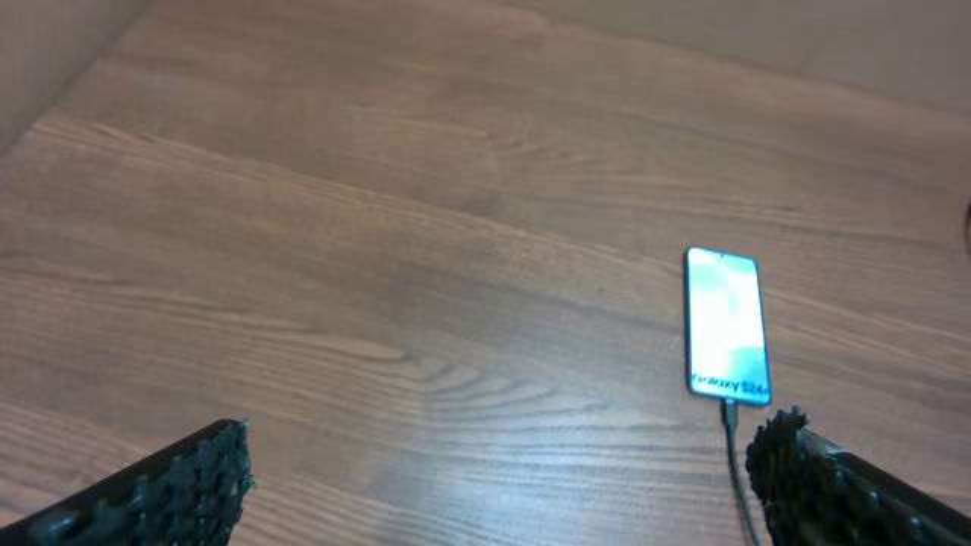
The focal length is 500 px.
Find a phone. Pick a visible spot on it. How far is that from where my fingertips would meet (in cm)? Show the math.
Where the fingertips would meet: at (482, 448), depth ~ 9.5 cm
Phone: at (722, 290), depth ~ 49.5 cm
Ahead = object depth - fingertip depth = 49.5 - 9.5 = 40.0 cm
Right of the fingertips ~ 23.9 cm
Down from the fingertips ~ -1.7 cm
Total distance = sqrt(ahead**2 + right**2 + down**2) = sqrt(40.0**2 + 23.9**2 + (-1.7)**2) = 46.6 cm
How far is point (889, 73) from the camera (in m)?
0.666
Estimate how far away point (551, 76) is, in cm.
63.6
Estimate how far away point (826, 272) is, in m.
0.529
